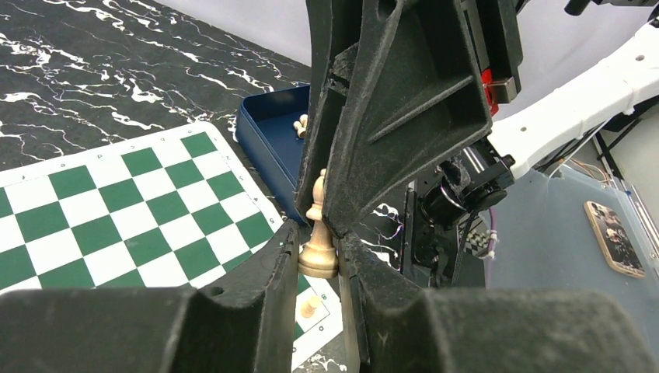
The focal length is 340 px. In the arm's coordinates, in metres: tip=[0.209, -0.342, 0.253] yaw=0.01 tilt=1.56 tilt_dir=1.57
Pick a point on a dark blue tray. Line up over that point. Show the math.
Dark blue tray: pixel (268, 113)
Where the gripper would land: (318, 229)
Error right in the picture ≈ -0.013 m
Error up in the picture ≈ 0.329 m
Picture right, in the arm's axes = (cos(yaw), sin(yaw)) = (cos(0.01), sin(0.01)) = (1.000, 0.010)
Picture up, in the arm's axes = (-sin(yaw), cos(yaw)) = (-0.010, 1.000)
Move = error right × picture right + error up × picture up = -0.013 × (1.000, 0.010) + 0.329 × (-0.010, 1.000) = (-0.016, 0.329) m
New position = tip + move = (0.209, -0.342) + (-0.016, 0.329) = (0.193, -0.013) m
Distance to move = √((-0.016)² + 0.329²) = 0.329 m
Lined up before moving (within 0.02 m)? 0.329 ≥ 0.02, so no
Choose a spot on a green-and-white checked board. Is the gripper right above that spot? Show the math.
Green-and-white checked board: pixel (144, 211)
Where the gripper would land: (318, 229)
Error right in the picture ≈ -0.129 m
Error up in the picture ≈ 0.136 m
Picture right, in the arm's axes = (cos(yaw), sin(yaw)) = (cos(0.01), sin(0.01)) = (1.000, 0.010)
Picture up, in the arm's axes = (-sin(yaw), cos(yaw)) = (-0.010, 1.000)
Move = error right × picture right + error up × picture up = -0.129 × (1.000, 0.010) + 0.136 × (-0.010, 1.000) = (-0.130, 0.135) m
New position = tip + move = (0.209, -0.342) + (-0.130, 0.135) = (0.079, -0.207) m
Distance to move = √((-0.130)² + 0.135²) = 0.187 m
Lined up (within 0.02 m)? 0.187 ≥ 0.02, so no
